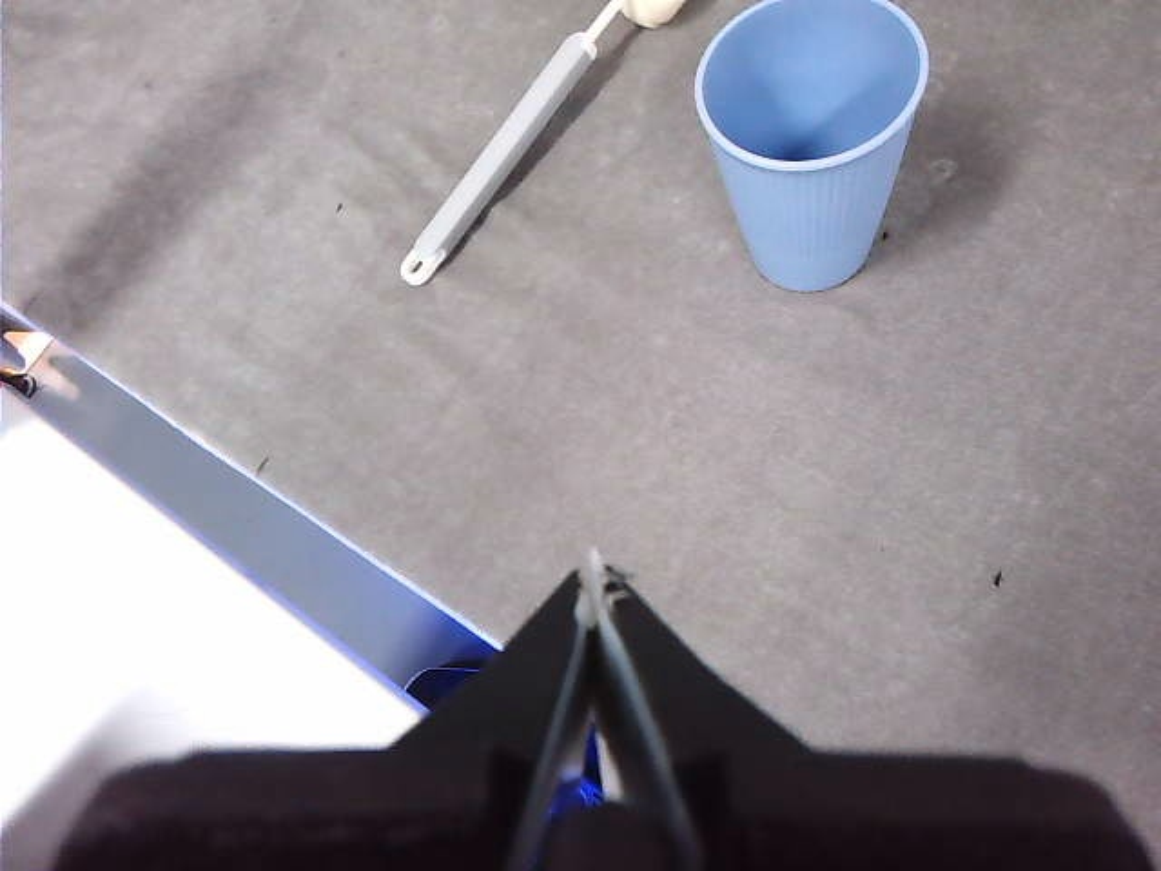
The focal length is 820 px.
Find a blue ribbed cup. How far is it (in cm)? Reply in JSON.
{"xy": [808, 89], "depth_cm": 34.6}
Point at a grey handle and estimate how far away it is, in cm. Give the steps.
Location: (574, 55)
Endpoints: (408, 280), (586, 39)
Apparent size = √((586 - 408)² + (280 - 39)²) = 300 px
Actual size ≈ 16.0 cm
Distance = focal length · actual size / apparent size = 820 · 16.0 / 300 = 43.7 cm
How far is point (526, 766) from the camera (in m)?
0.074
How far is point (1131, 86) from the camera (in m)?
0.381
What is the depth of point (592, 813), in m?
0.070
